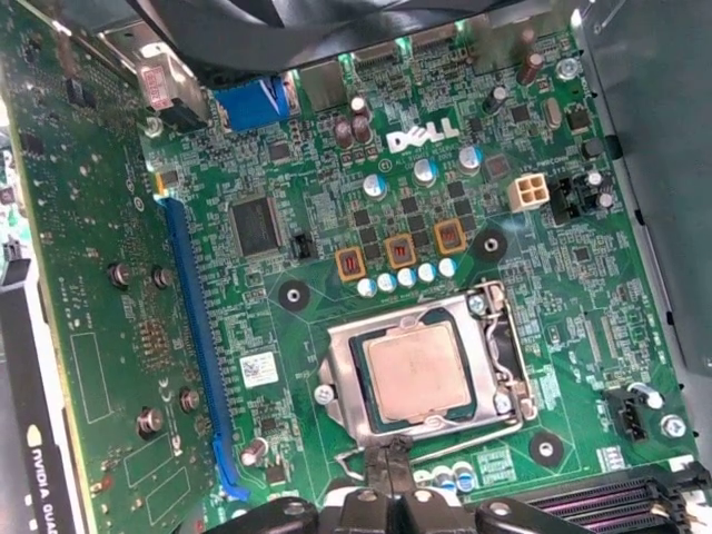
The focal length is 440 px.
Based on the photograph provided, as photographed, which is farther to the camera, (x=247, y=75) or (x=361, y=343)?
(x=361, y=343)

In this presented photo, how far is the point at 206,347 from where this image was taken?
16.1cm

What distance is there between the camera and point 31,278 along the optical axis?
0.101 metres

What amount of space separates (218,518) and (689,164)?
202mm

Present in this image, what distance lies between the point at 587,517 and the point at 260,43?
0.177 meters

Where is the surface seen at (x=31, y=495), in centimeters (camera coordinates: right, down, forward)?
(-7.3, 5.0, 9.8)

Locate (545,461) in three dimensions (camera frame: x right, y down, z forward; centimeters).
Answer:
(6.8, 6.7, 15.5)

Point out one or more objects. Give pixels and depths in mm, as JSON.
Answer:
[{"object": "socket", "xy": [335, 379], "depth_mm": 162}, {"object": "cpu", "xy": [422, 373], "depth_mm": 155}]

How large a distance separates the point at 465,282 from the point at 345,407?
63 mm

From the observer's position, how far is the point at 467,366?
0.507ft

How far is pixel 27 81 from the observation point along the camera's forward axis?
10.8 centimetres

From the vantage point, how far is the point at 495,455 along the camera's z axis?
157mm

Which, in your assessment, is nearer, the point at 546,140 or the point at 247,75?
the point at 247,75

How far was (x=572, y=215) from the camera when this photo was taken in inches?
5.98

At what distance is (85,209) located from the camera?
0.117 metres

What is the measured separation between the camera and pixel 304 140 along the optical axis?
16.8 centimetres
